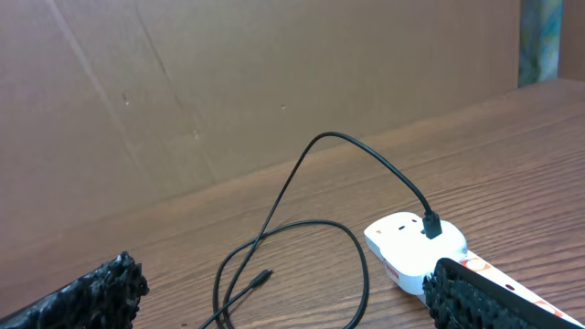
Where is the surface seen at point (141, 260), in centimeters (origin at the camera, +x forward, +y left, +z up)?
(48.7, 24.6, -16.0)

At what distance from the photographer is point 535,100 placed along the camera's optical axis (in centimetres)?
55.1

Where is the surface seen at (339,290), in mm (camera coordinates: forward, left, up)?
(314, -53, -135)

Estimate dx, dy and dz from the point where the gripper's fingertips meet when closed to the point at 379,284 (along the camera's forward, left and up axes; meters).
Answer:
(0.209, -0.093, -0.090)

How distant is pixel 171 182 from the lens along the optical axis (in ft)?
2.175

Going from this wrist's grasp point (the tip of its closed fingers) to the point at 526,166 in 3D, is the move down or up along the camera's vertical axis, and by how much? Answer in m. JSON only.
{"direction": "up", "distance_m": 0.030}

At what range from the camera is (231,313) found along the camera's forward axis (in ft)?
1.085

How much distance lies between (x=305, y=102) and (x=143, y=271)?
41.9 cm

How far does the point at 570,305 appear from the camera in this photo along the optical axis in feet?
0.762

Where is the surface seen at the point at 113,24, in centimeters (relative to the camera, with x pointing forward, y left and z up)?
(53.9, 32.3, 25.5)

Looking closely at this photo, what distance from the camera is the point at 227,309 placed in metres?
0.337

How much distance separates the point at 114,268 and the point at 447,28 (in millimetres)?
662

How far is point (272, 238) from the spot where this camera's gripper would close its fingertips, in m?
0.342

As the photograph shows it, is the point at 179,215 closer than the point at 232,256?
No

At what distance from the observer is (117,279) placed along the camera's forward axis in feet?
0.263

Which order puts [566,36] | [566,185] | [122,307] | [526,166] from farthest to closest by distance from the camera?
[566,36] → [526,166] → [566,185] → [122,307]

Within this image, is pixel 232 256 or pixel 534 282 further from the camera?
pixel 232 256

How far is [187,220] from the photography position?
1.820ft

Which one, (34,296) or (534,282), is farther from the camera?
(34,296)

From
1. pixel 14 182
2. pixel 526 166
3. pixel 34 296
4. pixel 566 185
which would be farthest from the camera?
pixel 14 182

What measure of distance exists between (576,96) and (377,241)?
0.492m

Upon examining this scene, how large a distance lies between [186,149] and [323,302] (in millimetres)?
450

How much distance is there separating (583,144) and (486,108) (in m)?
0.203

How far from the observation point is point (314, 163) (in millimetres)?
606

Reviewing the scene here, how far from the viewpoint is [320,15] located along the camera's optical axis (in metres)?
0.547

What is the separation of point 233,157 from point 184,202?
5.54 inches

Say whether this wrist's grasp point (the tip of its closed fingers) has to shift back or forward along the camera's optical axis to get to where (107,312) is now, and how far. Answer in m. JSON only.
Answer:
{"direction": "back", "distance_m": 0.018}
